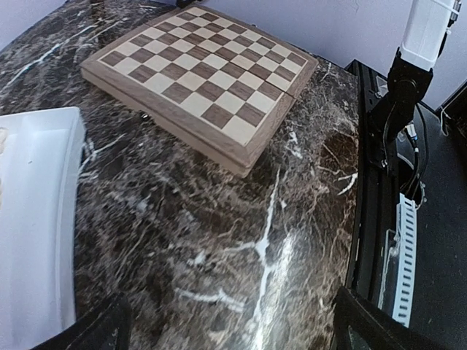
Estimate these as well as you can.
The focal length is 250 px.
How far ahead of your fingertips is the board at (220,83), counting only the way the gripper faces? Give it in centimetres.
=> 28.0
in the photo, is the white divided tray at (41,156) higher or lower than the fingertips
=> higher
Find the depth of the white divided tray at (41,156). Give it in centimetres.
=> 24.5
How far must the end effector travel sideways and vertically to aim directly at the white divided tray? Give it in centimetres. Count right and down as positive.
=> -22.9, -0.9
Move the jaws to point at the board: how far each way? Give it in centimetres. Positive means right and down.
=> -1.4, -7.0
